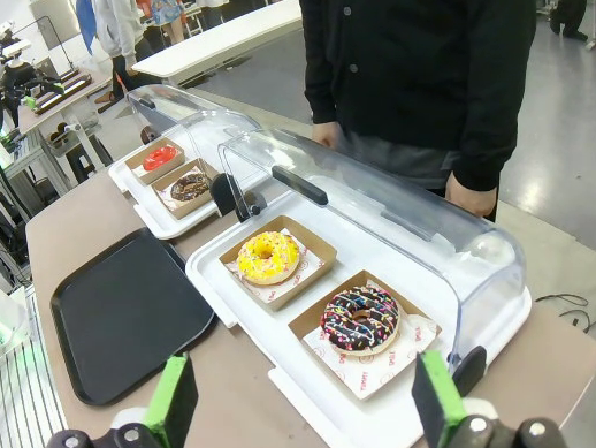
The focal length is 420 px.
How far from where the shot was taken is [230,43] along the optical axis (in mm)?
1730

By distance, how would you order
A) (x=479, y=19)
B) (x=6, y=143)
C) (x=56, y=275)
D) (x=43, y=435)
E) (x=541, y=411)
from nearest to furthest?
(x=541, y=411), (x=479, y=19), (x=43, y=435), (x=56, y=275), (x=6, y=143)

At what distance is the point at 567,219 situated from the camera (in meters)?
1.585

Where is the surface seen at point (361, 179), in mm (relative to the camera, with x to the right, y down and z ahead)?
(72, -50, 459)

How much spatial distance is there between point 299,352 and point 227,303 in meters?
0.145

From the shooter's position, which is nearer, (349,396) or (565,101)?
(349,396)

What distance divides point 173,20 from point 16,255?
2.198 meters

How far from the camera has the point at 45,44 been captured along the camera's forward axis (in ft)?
13.912

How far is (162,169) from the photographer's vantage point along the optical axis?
0.939m

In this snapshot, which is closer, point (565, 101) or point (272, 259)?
point (272, 259)

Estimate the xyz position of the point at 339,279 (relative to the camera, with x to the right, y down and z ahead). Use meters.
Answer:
(0.060, 0.078, 0.580)

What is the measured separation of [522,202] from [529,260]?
0.374 meters

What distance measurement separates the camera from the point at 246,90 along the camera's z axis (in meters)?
3.649

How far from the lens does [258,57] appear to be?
172.07 inches

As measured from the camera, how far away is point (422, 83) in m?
0.612

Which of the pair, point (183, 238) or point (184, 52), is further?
point (184, 52)

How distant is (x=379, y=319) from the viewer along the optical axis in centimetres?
46.7

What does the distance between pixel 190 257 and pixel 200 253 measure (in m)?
0.018

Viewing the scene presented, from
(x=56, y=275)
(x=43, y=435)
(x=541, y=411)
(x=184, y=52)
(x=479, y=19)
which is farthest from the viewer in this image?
(x=184, y=52)

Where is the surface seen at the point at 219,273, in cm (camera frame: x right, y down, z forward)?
(-12.4, 7.8, 64.3)

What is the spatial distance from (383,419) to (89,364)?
0.457 m

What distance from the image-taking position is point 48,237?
903 millimetres

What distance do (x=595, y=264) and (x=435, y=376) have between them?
5.590 feet
